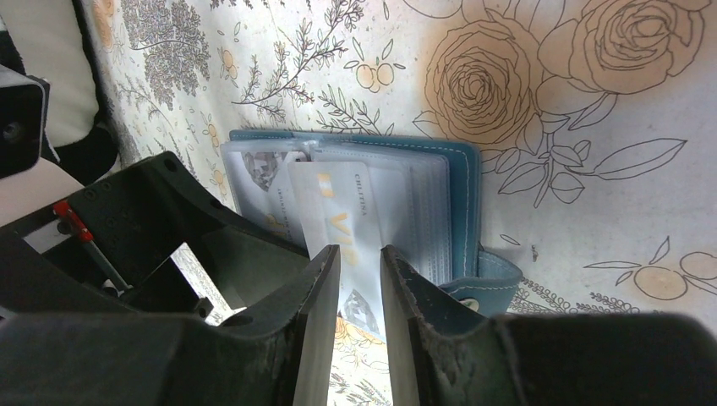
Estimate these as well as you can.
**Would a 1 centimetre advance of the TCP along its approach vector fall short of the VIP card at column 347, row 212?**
Yep

